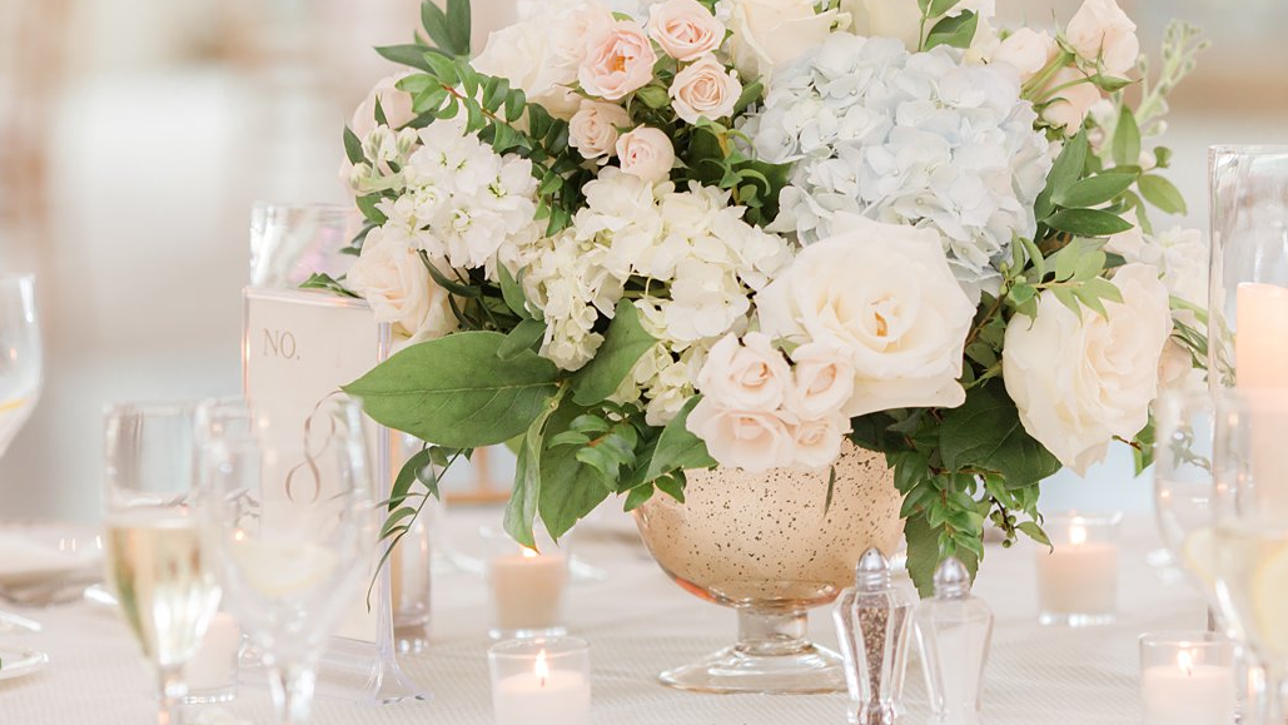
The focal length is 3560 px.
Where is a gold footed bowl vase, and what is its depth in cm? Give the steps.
Location: (771, 562)
Endpoints: (687, 688), (851, 445)
Size in pixels = √((851 − 687)² + (688 − 445)²) = 293 px
Actual size ≈ 15.3 cm
Distance = focal length × actual size ÷ size in pixels = 3560 × 15.3 ÷ 293 = 185.9 cm
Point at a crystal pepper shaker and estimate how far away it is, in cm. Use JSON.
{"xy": [874, 653], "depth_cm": 171.0}
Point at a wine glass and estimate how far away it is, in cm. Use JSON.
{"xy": [291, 580], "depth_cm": 151.1}
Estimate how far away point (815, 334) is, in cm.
170.8
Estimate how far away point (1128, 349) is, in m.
1.764
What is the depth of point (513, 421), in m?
1.771
